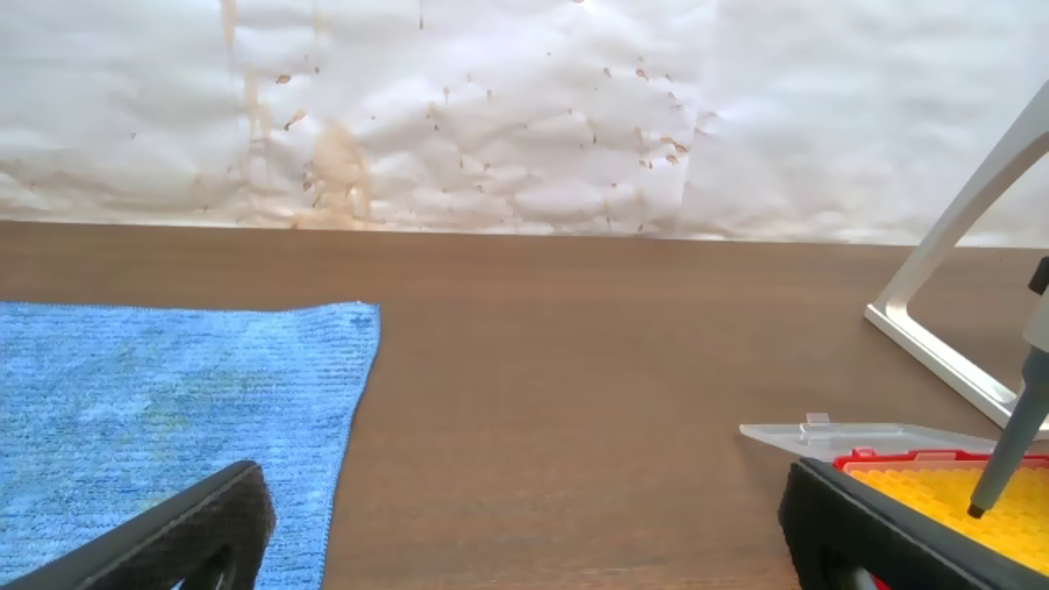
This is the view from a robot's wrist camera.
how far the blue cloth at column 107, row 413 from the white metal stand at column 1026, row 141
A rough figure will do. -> ~63 centimetres
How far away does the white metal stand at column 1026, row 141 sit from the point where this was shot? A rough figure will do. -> ~36 centimetres
